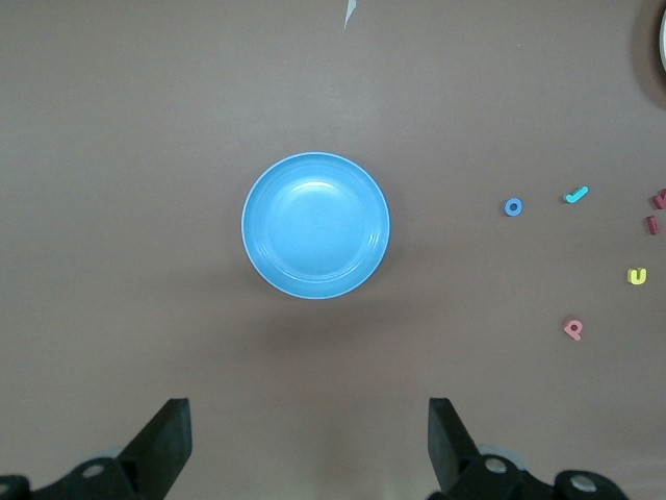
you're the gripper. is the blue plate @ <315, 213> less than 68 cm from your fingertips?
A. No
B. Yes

B

